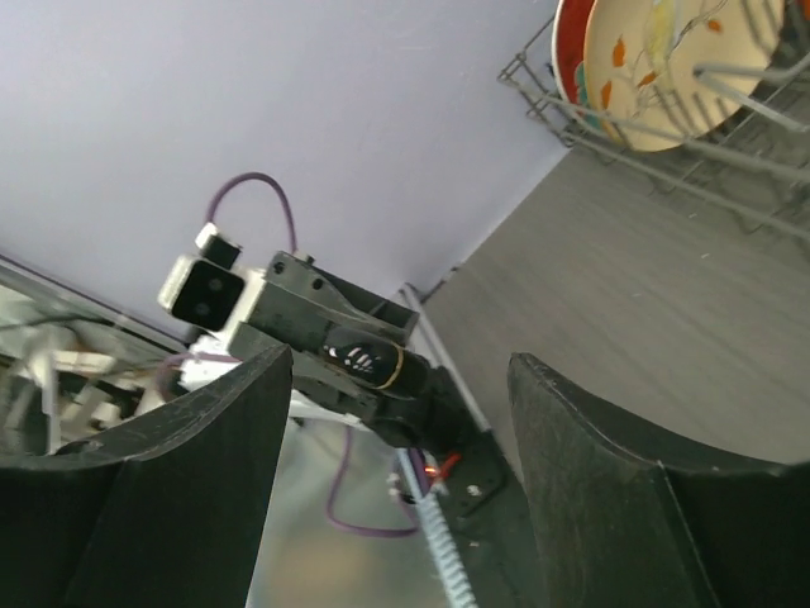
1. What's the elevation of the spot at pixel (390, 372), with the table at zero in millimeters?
314 mm
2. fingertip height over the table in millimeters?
352 mm
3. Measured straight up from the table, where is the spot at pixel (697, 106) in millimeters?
55 mm
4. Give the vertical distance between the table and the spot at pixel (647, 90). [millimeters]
105 mm
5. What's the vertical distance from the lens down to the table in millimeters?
439 mm
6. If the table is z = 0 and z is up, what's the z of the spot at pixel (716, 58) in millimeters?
76 mm
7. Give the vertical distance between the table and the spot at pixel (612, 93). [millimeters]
132 mm
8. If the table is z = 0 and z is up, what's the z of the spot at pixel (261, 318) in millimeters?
327 mm
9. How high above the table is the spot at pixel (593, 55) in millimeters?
178 mm
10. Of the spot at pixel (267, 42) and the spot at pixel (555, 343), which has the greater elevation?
the spot at pixel (267, 42)
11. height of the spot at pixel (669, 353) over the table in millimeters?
0 mm
